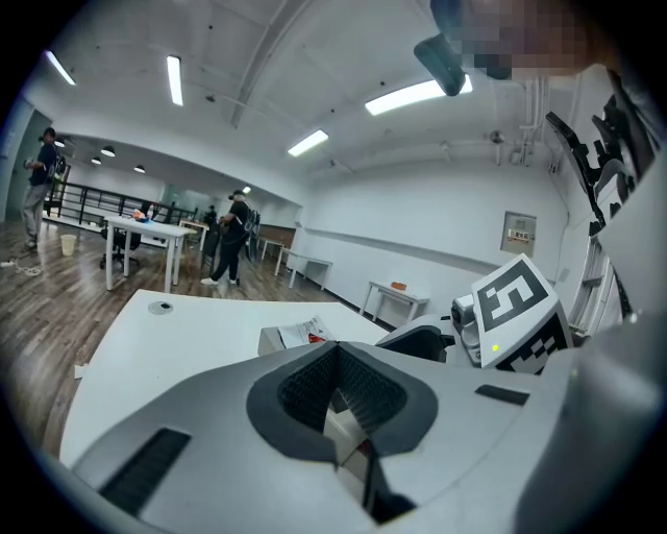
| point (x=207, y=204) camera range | 156 in |
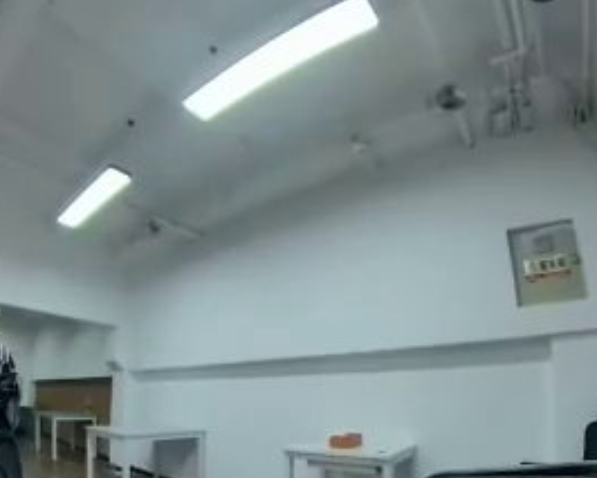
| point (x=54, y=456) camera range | 146 in |
